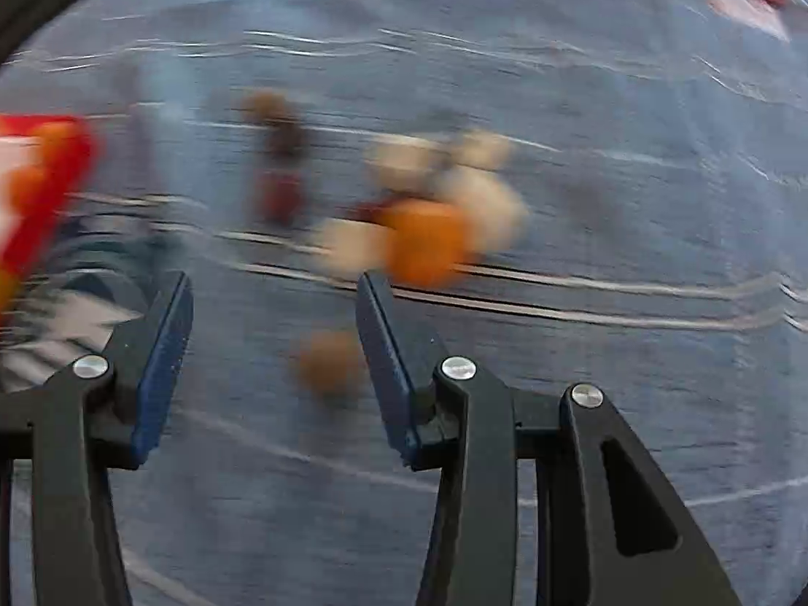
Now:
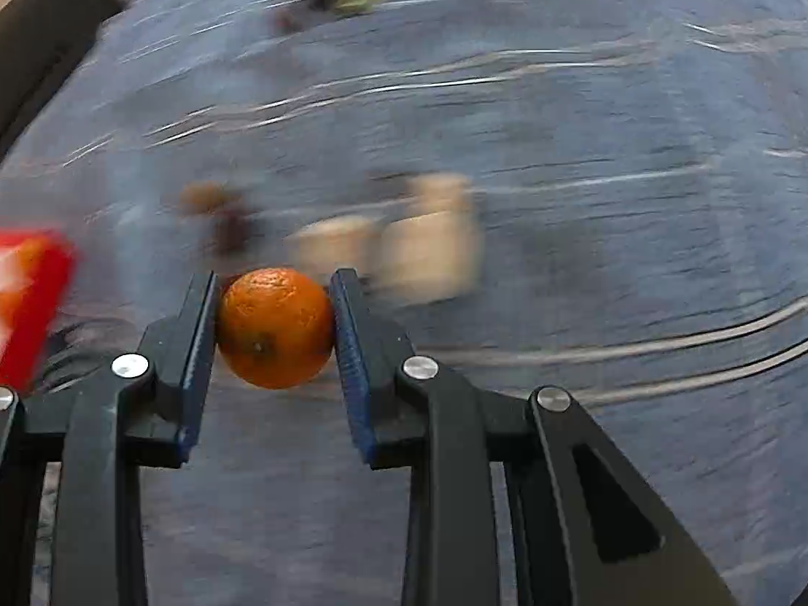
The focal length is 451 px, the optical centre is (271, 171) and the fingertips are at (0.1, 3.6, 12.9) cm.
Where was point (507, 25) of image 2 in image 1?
[550, 22]
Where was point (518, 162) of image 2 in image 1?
[551, 127]
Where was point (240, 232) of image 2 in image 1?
[295, 140]
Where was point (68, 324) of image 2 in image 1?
[89, 212]
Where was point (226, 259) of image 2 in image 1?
[279, 162]
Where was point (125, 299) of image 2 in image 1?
[160, 191]
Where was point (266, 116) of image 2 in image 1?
[323, 48]
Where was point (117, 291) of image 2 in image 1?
[150, 183]
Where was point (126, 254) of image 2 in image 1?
[163, 150]
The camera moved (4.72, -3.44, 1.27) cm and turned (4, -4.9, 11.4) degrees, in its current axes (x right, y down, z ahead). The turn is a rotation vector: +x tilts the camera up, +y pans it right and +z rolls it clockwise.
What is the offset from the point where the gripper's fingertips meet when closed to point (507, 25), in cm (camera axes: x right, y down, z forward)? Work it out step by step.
In image 1: (550, 22)
Lens distortion: too large to triangulate
Depth ≈ 22.3 cm
Right of the camera ≈ 13.5 cm
Down from the camera ≈ -8.4 cm
Offset = (right, down, depth) − fingertips = (13.5, -8.4, 22.3) − (0.1, 3.6, 12.9) = (13.4, -12.0, 9.4) cm
Between the fingers? no
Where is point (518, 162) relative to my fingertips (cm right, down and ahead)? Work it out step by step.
In image 1: (551, 127)
Lens distortion: too large to triangulate
Depth ≈ 17.1 cm
Right of the camera ≈ 10.5 cm
Down from the camera ≈ -0.4 cm
Offset = (right, down, depth) − fingertips = (10.5, -0.4, 17.1) − (0.1, 3.6, 12.9) = (10.4, -4.0, 4.2) cm
Between the fingers? no
